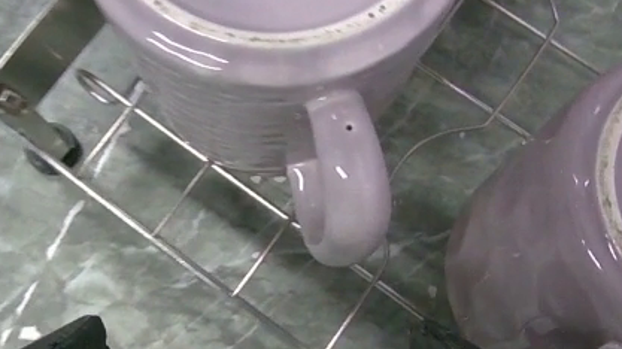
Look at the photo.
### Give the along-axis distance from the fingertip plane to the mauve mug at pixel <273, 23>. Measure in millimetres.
About 47 mm.

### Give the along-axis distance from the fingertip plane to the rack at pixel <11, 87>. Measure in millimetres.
About 95 mm.

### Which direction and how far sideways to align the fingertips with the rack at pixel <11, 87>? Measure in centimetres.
9.2 cm to the left.

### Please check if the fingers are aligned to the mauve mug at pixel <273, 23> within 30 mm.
No.

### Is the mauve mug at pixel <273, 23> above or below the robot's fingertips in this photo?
Above.

